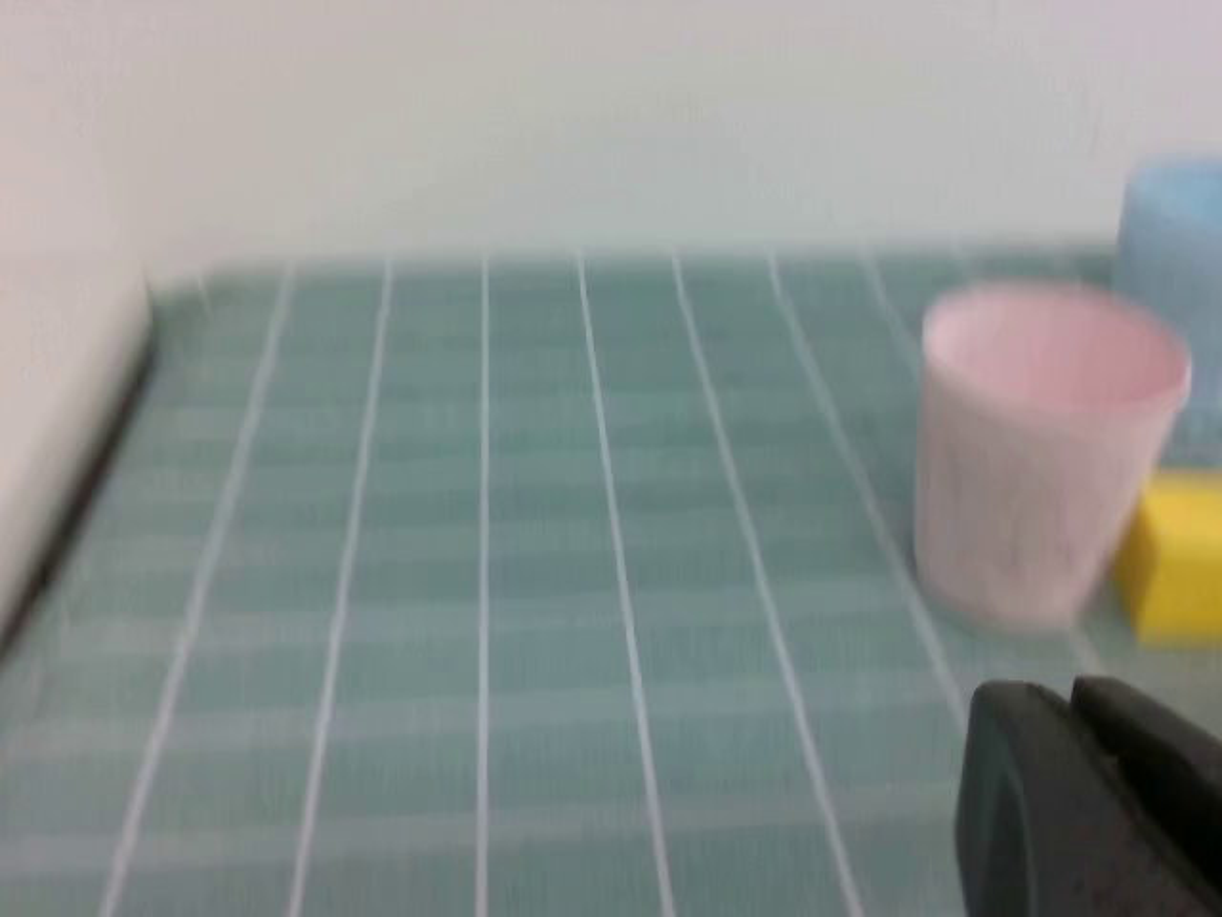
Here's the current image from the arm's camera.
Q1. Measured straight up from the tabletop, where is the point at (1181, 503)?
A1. It's 3.7 cm up.

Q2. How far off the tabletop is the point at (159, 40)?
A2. It's 9.9 cm up.

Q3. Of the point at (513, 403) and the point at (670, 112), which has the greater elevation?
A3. The point at (670, 112) is higher.

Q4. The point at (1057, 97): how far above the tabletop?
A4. It's 6.4 cm up.

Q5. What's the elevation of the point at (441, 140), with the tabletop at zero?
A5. Its height is 4.9 cm.

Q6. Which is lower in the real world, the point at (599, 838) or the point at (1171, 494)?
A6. It's the point at (599, 838).

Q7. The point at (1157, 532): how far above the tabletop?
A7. Its height is 3.0 cm.

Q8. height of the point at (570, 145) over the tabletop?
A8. It's 4.5 cm up.

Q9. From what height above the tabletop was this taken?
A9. The camera is at 26.4 cm.

